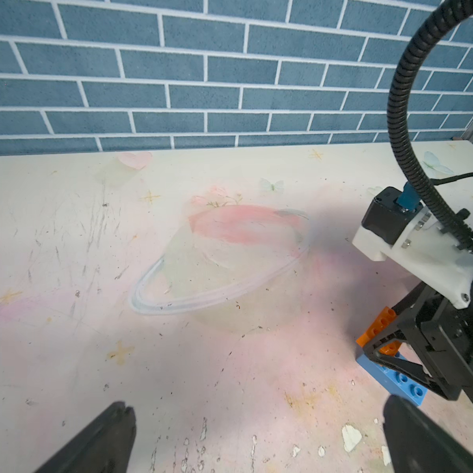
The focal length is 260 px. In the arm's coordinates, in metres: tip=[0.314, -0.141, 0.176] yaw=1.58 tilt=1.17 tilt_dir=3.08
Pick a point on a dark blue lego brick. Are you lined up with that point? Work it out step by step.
Dark blue lego brick: at (394, 381)
Going straight down, the gripper lands at: (226, 454)
Offset right in the picture ≈ 0.144 m
Offset up in the picture ≈ 0.048 m
Picture right, in the arm's axes = (cos(yaw), sin(yaw)) = (cos(1.58), sin(1.58)) = (-0.009, 1.000)
Picture up, in the arm's axes = (-sin(yaw), cos(yaw)) = (-1.000, -0.009)
Move = offset right · picture right + offset up · picture up = 0.144 · (-0.009, 1.000) + 0.048 · (-1.000, -0.009) = (-0.049, 0.144) m
New position = tip + move = (0.314, -0.141) + (-0.049, 0.144) = (0.265, 0.003) m
Distance to move = √((-0.049)² + 0.144²) = 0.152 m
Lined up (within 0.02 m)? 0.152 ≥ 0.02, so no
